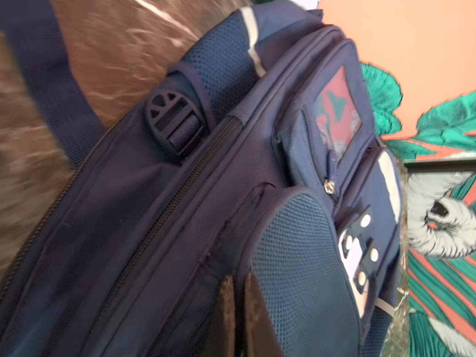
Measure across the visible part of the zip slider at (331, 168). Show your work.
Actual span ~ 3.9 cm
Edge pixels: (328, 193), (334, 150)
Span in the image = sqrt((334 - 328)**2 + (193 - 150)**2) = 43 px
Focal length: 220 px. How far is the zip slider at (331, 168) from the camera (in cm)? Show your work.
Distance from the camera = focal length * actual span / span in the image = 220 * 3.9 / 43 = 20.0 cm
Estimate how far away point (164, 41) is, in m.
0.176
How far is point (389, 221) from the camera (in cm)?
28.7
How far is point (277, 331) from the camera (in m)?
0.116
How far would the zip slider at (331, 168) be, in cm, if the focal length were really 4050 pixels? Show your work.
Distance from the camera = focal length * actual span / span in the image = 4050 * 3.9 / 43 = 367.3 cm
